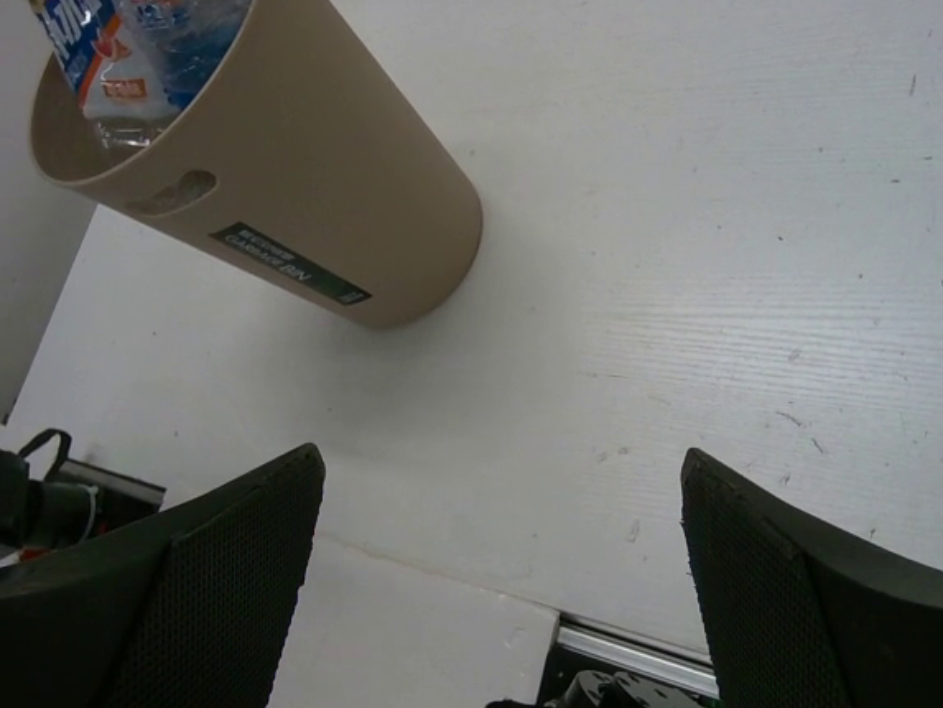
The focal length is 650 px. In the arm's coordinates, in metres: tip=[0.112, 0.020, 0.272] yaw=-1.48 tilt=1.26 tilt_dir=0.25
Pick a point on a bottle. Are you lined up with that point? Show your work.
Bottle: pixel (185, 27)
Where the gripper would land if it went straight down: (717, 555)
Offset right in the image ≈ -0.176 m
Offset up in the image ≈ 0.227 m
Image right, in the arm's axes = (cos(yaw), sin(yaw)) = (cos(-1.48), sin(-1.48)) = (0.091, -0.996)
Image up, in the arm's axes = (-sin(yaw), cos(yaw)) = (0.996, 0.091)
Move = offset right * image right + offset up * image up = -0.176 * (0.091, -0.996) + 0.227 * (0.996, 0.091) = (0.210, 0.196) m
Target = tip + move = (0.112, 0.020) + (0.210, 0.196) = (0.322, 0.216) m
Length of the move = sqrt(0.210^2 + 0.196^2) = 0.287 m
Lined up (within 0.02 m)? 0.287 >= 0.02, so no
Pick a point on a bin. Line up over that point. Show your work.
Bin: pixel (301, 172)
Where the gripper would land if it went straight down: (717, 555)
Offset right in the image ≈ -0.183 m
Offset up in the image ≈ 0.206 m
Image right, in the arm's axes = (cos(yaw), sin(yaw)) = (cos(-1.48), sin(-1.48)) = (0.091, -0.996)
Image up, in the arm's axes = (-sin(yaw), cos(yaw)) = (0.996, 0.091)
Move = offset right * image right + offset up * image up = -0.183 * (0.091, -0.996) + 0.206 * (0.996, 0.091) = (0.189, 0.201) m
Target = tip + move = (0.112, 0.020) + (0.189, 0.201) = (0.301, 0.221) m
Length of the move = sqrt(0.189^2 + 0.201^2) = 0.276 m
Lined up already (within 0.02 m)? 0.276 >= 0.02, so no
